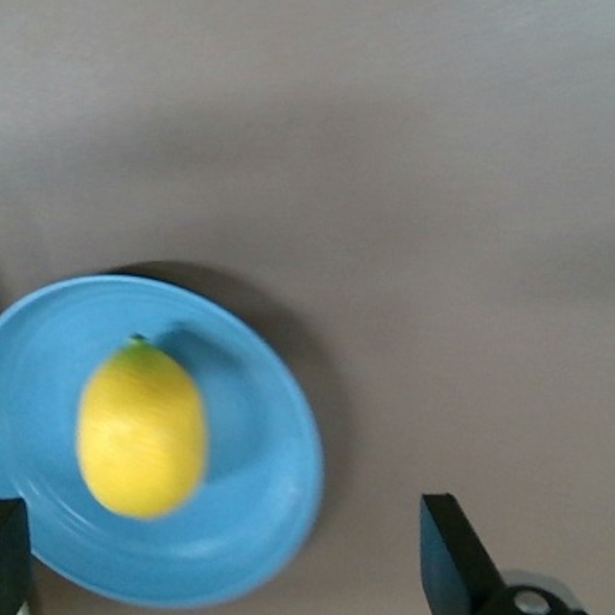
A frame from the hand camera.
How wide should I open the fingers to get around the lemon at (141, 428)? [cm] Probably around 6.0 centimeters.
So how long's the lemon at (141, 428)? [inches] Approximately 3.4 inches.
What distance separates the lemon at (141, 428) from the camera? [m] It's about 0.307 meters away.
